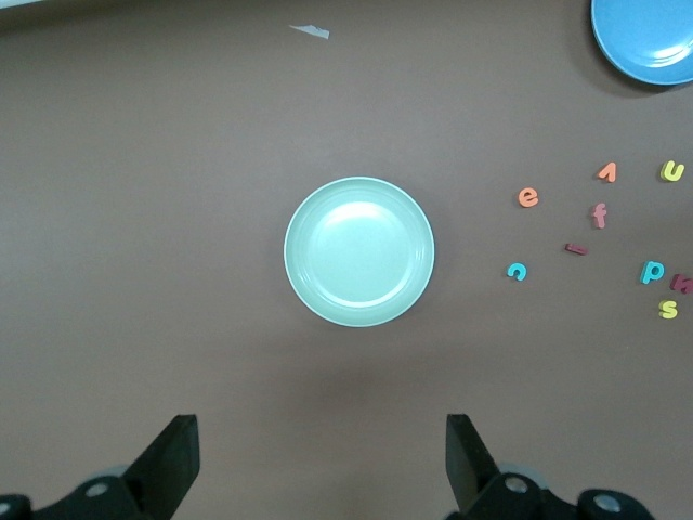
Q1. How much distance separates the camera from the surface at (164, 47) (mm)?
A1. 555 mm.

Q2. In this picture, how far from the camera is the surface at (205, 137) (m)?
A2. 0.565 m.

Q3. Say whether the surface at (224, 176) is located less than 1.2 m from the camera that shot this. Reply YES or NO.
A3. YES.

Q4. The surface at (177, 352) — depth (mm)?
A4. 591 mm.

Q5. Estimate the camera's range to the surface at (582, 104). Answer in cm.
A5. 55.5 cm.

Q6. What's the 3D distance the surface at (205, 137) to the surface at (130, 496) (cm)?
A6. 53.6 cm.

